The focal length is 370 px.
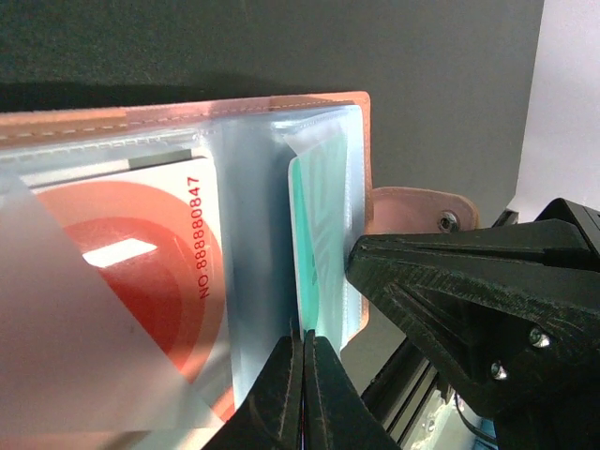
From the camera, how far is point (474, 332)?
0.452ft

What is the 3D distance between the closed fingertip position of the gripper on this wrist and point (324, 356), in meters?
0.02

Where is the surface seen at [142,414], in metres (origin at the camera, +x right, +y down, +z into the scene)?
(-0.030, 0.035, 0.068)

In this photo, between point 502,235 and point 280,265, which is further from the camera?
point 502,235

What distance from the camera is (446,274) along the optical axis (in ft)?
0.39

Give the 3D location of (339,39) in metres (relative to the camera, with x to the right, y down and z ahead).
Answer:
(0.013, -0.063, 0.124)

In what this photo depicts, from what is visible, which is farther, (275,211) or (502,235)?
(502,235)

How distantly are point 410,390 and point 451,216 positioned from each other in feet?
0.56

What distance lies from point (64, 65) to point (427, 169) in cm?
19.2

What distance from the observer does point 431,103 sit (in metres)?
0.20

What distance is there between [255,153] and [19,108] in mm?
44

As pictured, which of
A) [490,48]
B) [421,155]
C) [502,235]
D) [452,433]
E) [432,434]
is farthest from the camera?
[452,433]

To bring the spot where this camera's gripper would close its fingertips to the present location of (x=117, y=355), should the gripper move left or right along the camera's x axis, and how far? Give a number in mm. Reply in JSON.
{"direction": "left", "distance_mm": 32}

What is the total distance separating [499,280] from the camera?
11.3 cm

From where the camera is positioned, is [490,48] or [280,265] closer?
[280,265]

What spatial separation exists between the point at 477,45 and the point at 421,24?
0.11 metres

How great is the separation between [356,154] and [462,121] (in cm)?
16.5

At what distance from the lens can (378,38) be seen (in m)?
0.14

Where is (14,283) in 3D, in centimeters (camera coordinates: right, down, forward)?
(-3.8, 0.7, 4.9)

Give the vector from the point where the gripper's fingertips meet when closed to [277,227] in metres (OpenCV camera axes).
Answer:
(-0.006, -0.033, -0.002)

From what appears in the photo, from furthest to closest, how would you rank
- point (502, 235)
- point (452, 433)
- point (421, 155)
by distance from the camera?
point (452, 433) → point (421, 155) → point (502, 235)

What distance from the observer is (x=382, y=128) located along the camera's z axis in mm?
159

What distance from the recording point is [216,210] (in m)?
0.08

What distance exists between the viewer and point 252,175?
3.35 inches

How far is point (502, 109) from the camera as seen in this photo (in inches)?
14.16

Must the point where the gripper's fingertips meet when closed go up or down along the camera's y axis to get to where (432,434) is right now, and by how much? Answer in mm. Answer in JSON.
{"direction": "down", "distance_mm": 149}

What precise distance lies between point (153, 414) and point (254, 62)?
0.277 feet
